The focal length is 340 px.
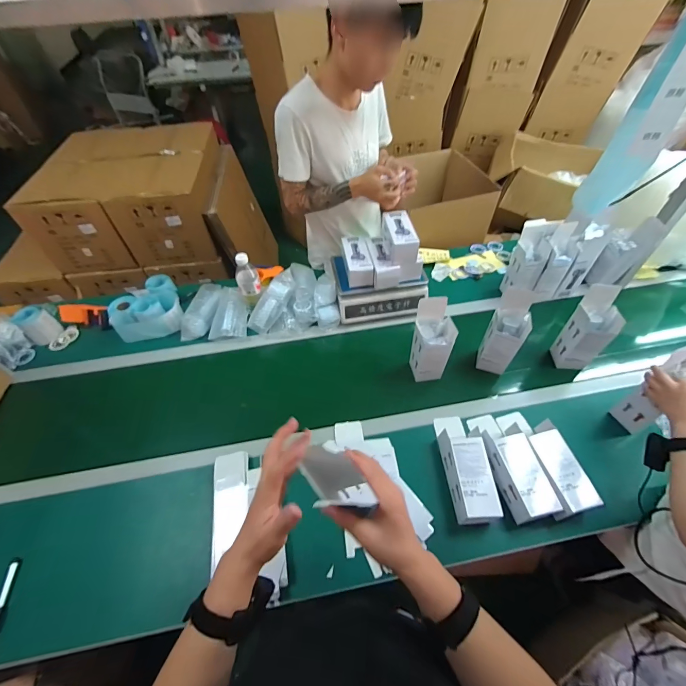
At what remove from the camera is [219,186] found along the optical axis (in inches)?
70.21

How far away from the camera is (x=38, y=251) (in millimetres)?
1589

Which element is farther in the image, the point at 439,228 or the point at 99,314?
the point at 439,228

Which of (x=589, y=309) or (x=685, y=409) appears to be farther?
(x=589, y=309)

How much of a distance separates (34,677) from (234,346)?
803 millimetres

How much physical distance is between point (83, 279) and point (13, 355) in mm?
822

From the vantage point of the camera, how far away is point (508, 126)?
2058mm

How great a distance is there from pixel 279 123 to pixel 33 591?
1195 mm

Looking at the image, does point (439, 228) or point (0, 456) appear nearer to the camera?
point (0, 456)

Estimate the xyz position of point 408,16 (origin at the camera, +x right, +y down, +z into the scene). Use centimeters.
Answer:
(14.2, -71.2, 74.4)

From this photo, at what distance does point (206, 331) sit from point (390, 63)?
2.857 feet

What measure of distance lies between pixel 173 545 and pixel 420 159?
172.1cm

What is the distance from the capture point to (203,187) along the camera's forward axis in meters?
1.575

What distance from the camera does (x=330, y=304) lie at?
103.9 cm

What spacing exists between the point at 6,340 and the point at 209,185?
1.040 metres

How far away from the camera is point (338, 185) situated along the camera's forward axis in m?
1.000

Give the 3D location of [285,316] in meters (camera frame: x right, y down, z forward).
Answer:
(-0.181, -0.083, 1.063)

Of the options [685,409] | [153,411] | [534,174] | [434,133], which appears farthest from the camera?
[434,133]

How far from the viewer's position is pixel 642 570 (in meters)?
0.727

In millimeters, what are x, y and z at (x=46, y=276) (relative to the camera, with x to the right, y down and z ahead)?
(-1450, -326, 1665)

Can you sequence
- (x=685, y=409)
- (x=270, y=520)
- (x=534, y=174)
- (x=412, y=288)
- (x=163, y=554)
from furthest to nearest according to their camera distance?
(x=534, y=174) > (x=412, y=288) > (x=163, y=554) > (x=685, y=409) > (x=270, y=520)

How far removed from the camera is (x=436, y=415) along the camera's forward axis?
876 mm

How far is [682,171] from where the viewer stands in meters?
0.909
